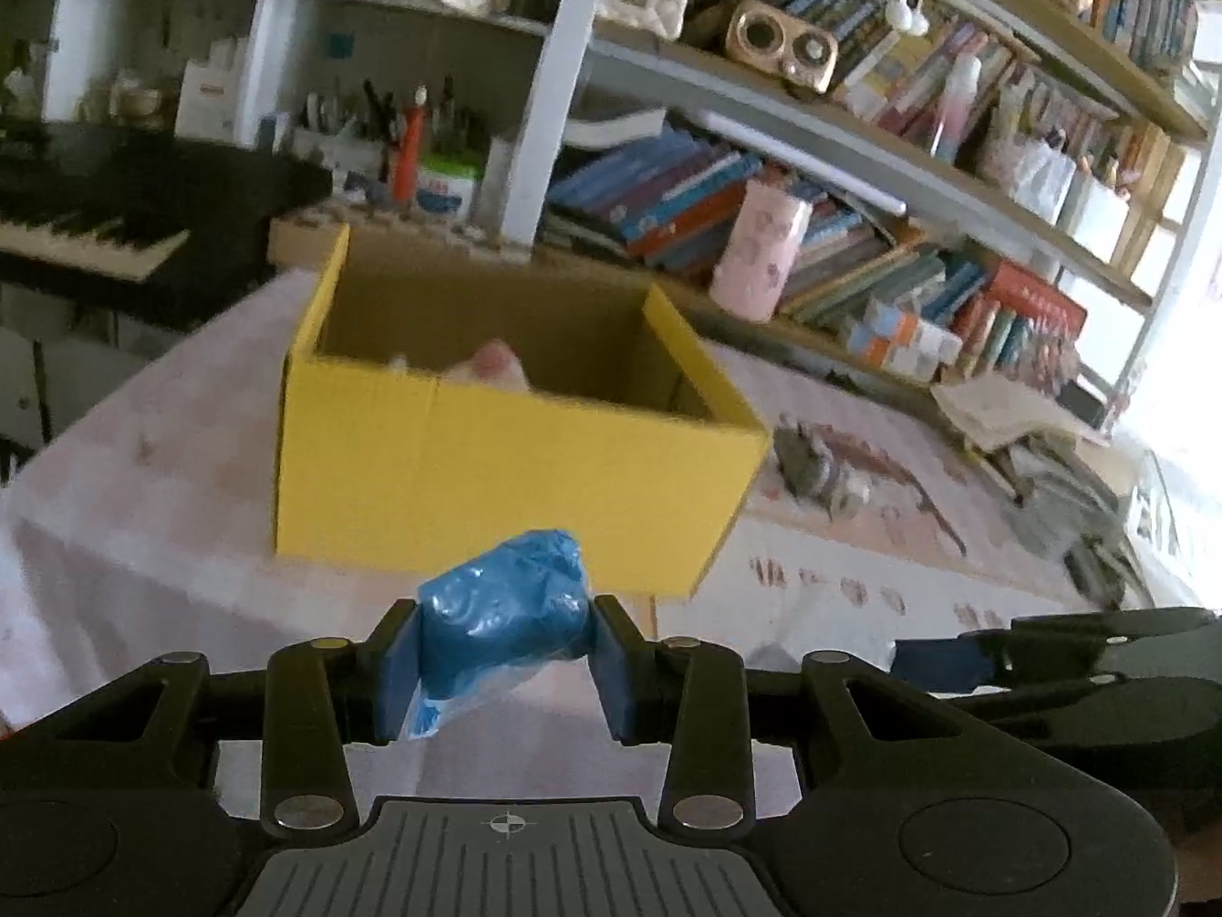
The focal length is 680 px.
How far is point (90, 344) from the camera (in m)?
1.01
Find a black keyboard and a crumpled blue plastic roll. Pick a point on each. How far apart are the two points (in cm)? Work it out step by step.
Black keyboard: at (15, 202), depth ≈ 62.0 cm
Crumpled blue plastic roll: at (502, 620), depth ≈ 12.7 cm
Offset across the image ≈ 68.1 cm
Depth offset = 62.0 − 12.7 = 49.3 cm
Distance = √(offset across the image² + depth offset²) = √(68.1² + 49.3²) = 84.1 cm
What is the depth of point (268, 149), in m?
0.87
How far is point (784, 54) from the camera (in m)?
0.64
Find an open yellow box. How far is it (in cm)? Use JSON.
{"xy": [508, 471], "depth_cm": 31.6}
